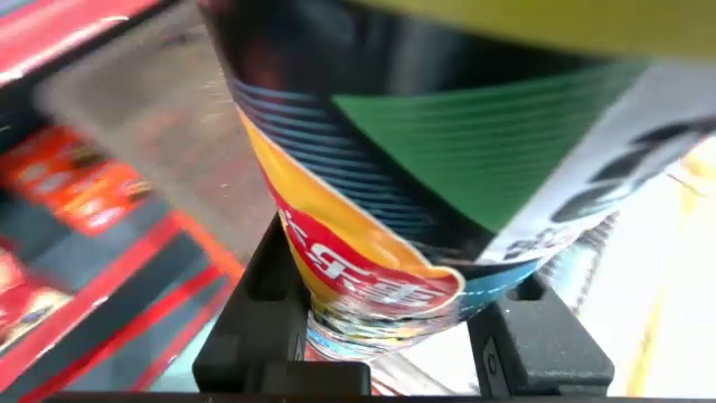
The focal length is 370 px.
what depth is the spot at (38, 368) at
Answer in centimeters. Number only. -> 67.7
what depth is the spot at (222, 159) at
Answer in centimeters. Number only. -> 42.5
what depth is the spot at (27, 382) at
Answer in centimeters. Number only. -> 66.0
what depth is the spot at (170, 347) at
Answer in centimeters. Number only. -> 97.3
what depth is the spot at (52, 334) at
Answer in centimeters. Number only. -> 64.2
what depth is the spot at (63, 311) at
Answer in centimeters. Number only. -> 65.1
